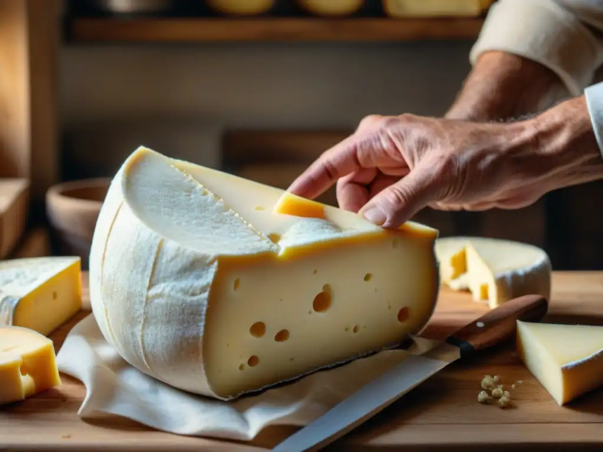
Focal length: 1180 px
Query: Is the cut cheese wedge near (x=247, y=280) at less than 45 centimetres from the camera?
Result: no
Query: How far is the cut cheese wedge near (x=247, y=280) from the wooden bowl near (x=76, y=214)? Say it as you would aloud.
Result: thirty-seven centimetres
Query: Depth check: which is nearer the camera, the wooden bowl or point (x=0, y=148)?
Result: the wooden bowl
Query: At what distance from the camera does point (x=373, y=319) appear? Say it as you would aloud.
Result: ninety-five centimetres
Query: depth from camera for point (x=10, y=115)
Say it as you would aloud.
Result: one hundred thirty-seven centimetres
